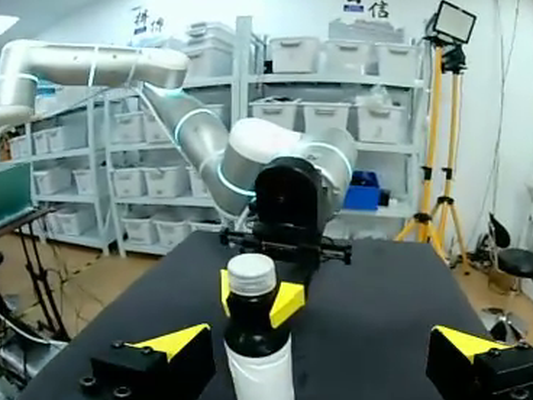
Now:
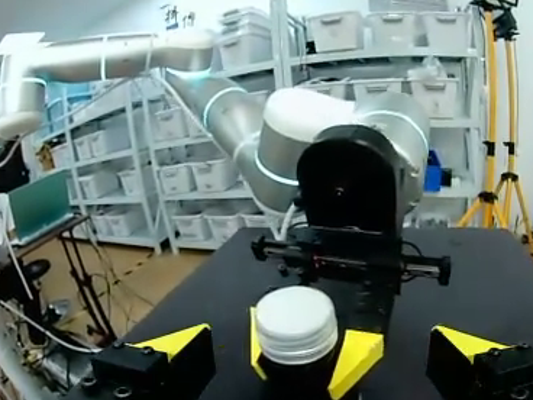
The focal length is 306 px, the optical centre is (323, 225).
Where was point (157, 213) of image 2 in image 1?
[107, 215]
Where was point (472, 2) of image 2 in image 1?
[425, 37]
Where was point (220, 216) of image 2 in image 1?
[169, 222]
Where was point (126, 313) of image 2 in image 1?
[77, 311]
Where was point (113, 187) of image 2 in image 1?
[66, 185]
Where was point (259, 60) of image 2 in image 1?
[219, 74]
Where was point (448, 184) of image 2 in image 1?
[385, 204]
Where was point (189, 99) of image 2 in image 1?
[162, 114]
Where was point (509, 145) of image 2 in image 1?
[447, 171]
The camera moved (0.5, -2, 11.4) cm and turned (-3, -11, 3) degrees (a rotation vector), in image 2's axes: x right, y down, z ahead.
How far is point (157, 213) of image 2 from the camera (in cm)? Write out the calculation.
Same point in image 1: (107, 215)
Lens distortion: too large to triangulate
Estimated depth ~ 240.2 cm
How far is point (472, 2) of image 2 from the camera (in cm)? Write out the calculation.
Same point in image 1: (425, 37)
Lens distortion: too large to triangulate
Estimated depth ~ 111.5 cm
